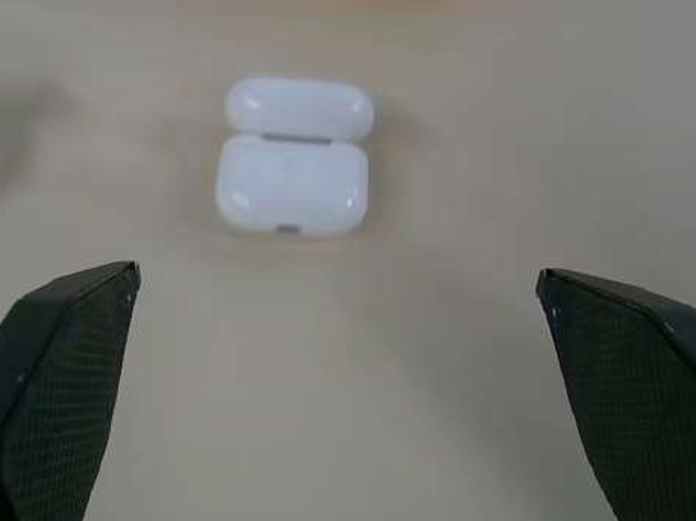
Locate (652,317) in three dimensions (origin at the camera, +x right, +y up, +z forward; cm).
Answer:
(3.7, -0.7, 7.6)

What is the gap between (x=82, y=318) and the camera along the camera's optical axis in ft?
0.238

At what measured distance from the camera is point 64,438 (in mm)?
67

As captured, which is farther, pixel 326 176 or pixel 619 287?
pixel 326 176

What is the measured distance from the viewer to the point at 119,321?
9.0 cm

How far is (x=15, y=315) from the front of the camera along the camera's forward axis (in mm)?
68

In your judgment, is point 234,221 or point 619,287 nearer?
point 619,287

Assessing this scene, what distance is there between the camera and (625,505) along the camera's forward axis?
0.078 meters

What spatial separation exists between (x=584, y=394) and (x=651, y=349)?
1.7 centimetres

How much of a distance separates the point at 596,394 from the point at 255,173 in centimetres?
13.8

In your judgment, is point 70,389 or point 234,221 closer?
point 70,389

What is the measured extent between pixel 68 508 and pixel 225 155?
0.147m

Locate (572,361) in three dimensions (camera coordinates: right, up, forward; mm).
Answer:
(34, -15, 94)

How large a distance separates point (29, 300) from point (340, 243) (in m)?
0.142

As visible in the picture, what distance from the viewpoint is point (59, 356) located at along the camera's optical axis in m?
0.065

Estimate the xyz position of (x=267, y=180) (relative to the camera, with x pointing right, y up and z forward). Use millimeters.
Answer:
(-27, 27, 197)

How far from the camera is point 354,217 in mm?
198

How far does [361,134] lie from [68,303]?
15.1 centimetres

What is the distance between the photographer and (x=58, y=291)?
0.076 metres

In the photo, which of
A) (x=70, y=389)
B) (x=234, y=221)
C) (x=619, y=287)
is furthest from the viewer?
(x=234, y=221)

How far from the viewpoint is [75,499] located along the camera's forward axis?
71 millimetres

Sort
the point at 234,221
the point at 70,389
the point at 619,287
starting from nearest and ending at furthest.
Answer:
1. the point at 70,389
2. the point at 619,287
3. the point at 234,221

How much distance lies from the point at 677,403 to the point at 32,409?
0.232 ft
